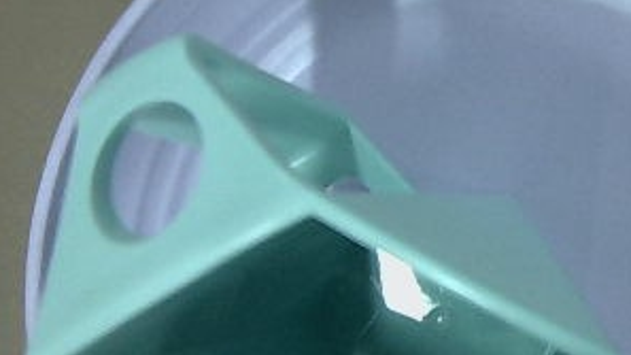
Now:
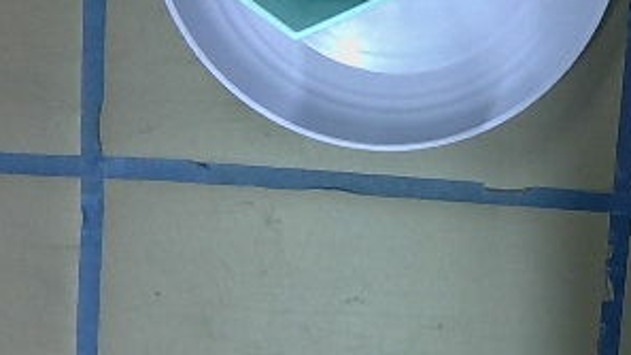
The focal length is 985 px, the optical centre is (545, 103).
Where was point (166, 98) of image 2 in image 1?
out of view
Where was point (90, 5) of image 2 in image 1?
out of view
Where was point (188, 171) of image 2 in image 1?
out of view
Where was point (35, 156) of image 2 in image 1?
out of view
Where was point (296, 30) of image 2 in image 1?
out of view
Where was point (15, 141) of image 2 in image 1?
out of view
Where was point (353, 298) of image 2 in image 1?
out of view
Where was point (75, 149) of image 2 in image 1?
out of view
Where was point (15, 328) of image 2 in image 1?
out of view
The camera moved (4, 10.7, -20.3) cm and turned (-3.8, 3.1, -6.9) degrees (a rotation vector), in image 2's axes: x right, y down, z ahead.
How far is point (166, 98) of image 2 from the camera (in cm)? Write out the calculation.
In image 1: out of view, so can't triangulate
Estimated depth ≈ 44.8 cm
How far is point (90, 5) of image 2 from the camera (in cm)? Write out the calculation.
In image 1: out of view, so can't triangulate
Estimated depth ≈ 44.2 cm
